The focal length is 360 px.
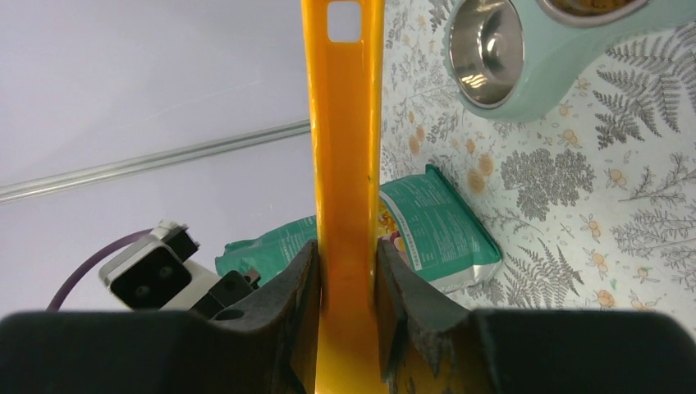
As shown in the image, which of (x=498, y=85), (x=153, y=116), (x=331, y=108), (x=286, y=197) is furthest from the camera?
(x=286, y=197)

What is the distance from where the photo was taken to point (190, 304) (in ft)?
0.81

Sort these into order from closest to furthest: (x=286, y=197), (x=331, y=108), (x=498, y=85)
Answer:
(x=331, y=108) → (x=498, y=85) → (x=286, y=197)

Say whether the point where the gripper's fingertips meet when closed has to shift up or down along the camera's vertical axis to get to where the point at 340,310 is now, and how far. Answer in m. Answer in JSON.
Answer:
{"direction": "down", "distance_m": 0.021}

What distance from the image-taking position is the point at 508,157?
0.45 m

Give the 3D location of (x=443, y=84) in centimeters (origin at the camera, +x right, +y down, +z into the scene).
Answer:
(13.9, -17.7, 53.5)

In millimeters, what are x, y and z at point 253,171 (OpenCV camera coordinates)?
(-264, -81, 956)

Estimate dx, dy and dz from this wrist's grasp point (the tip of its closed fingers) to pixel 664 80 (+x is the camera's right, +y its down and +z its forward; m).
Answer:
(0.240, -0.110, 0.119)

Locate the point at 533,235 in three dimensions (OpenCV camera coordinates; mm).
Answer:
(230, 43, 445)

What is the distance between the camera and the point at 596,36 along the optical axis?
26.5cm

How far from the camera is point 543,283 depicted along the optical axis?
449 mm

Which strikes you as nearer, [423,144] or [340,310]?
[340,310]

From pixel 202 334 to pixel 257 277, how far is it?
0.807 ft

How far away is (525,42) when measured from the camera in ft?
1.03

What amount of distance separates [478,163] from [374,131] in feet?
1.45

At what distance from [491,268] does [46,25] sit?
0.72 m

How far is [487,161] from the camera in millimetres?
488

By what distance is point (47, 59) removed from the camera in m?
0.54

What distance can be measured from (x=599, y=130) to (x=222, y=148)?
0.85 meters

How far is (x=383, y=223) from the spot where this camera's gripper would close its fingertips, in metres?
0.35

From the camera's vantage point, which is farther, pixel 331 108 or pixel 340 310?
pixel 340 310

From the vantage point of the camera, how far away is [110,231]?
0.85 m

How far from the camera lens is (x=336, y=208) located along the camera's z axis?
11.6 cm

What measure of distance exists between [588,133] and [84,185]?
1040 millimetres

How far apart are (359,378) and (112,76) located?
2.299ft

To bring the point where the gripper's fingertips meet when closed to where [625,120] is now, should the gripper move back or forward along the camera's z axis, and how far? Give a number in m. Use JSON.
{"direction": "forward", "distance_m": 0.153}

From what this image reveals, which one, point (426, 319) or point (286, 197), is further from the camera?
point (286, 197)
